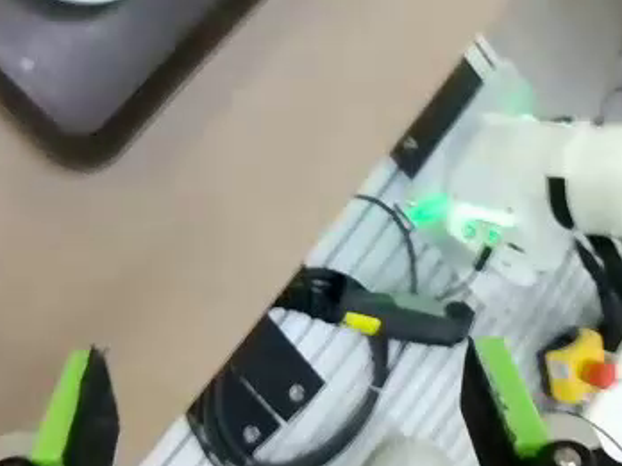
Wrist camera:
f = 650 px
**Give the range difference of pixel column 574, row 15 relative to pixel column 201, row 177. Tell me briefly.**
Pixel column 574, row 15 sits 1421 millimetres further back.

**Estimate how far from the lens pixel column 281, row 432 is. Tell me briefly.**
About 661 millimetres.

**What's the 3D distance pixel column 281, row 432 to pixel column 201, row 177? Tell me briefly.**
The distance is about 332 millimetres.

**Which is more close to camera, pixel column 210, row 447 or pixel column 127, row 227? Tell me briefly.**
Pixel column 127, row 227 is closer.

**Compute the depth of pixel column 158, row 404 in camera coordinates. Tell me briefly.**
About 450 millimetres from the camera.

